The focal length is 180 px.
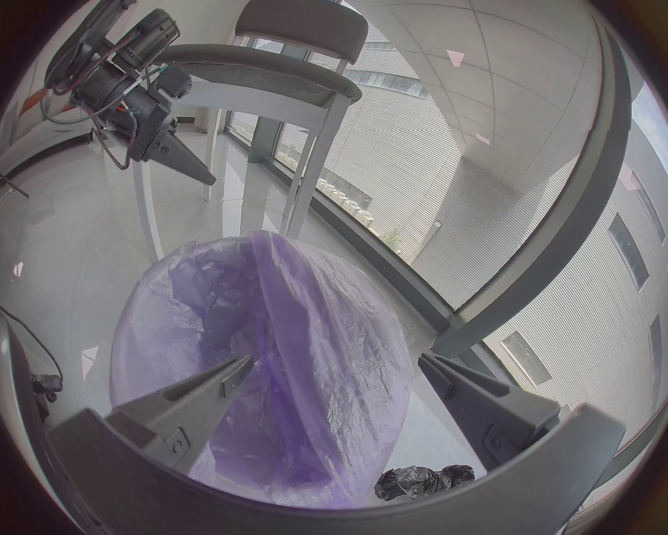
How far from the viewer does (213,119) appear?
406 mm

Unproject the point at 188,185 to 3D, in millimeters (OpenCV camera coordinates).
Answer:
(-651, -369, 626)

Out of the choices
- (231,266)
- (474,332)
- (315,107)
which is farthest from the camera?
(474,332)

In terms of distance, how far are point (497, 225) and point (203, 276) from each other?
0.684 meters

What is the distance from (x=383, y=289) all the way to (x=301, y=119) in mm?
544

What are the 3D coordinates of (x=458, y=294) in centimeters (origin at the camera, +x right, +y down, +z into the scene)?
(42.9, 9.3, 54.3)

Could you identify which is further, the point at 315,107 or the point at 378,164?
the point at 378,164

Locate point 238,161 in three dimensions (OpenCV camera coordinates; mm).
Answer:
(-643, -716, 1019)

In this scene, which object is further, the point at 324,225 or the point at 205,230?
the point at 324,225

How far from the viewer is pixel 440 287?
1.916 ft

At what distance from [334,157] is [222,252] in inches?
32.30

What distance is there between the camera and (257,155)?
105.8 centimetres

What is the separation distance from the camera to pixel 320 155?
0.888ft

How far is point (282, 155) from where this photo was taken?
1056 millimetres

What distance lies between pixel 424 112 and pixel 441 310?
0.685 meters

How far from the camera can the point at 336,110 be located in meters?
0.222

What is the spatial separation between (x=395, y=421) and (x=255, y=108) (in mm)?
390

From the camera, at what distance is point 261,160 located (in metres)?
1.097

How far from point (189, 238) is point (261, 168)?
832mm

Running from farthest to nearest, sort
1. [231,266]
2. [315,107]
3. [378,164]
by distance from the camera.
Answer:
[378,164]
[315,107]
[231,266]

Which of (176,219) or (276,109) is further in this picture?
(176,219)

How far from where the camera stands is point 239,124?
4.656ft

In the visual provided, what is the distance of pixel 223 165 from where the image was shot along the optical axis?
2.912 feet
